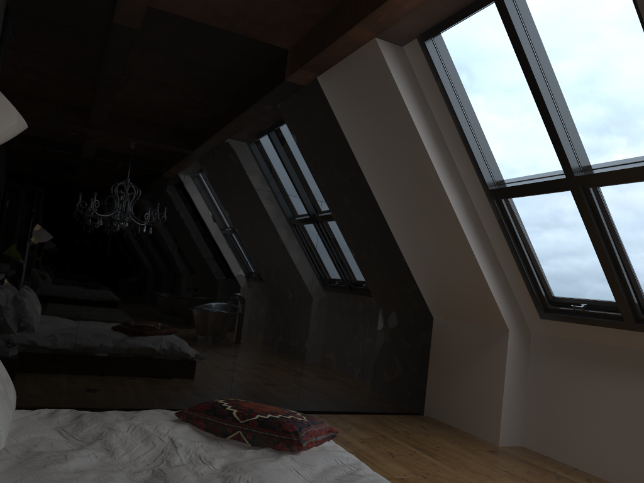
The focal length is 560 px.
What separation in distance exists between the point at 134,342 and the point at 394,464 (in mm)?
2285

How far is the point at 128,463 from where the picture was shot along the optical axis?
2.31 m

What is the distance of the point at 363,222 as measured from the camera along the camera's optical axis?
556cm

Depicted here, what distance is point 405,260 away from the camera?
5.76m

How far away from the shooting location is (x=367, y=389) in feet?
18.2

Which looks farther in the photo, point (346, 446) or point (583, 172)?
point (346, 446)

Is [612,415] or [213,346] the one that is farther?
[213,346]

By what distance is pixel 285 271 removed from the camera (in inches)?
204

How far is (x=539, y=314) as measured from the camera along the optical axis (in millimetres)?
4772

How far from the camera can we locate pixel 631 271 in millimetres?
3887

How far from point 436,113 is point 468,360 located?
2354 mm

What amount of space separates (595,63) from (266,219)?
2.92 m

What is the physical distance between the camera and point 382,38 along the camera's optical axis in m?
4.39

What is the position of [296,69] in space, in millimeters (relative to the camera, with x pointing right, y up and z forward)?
(-228, 1537, 4982)

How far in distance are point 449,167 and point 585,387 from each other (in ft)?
6.81

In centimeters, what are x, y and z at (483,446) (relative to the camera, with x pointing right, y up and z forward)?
(138, -175, 477)

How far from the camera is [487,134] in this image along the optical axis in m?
4.32

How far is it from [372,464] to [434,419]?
192cm

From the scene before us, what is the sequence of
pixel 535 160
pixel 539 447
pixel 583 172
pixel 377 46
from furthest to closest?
pixel 539 447, pixel 377 46, pixel 535 160, pixel 583 172

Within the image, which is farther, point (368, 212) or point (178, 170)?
point (368, 212)

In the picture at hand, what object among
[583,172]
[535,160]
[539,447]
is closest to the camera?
[583,172]

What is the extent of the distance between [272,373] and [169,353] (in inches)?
37.8

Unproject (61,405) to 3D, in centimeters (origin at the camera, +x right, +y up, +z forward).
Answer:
(-203, -128, 436)
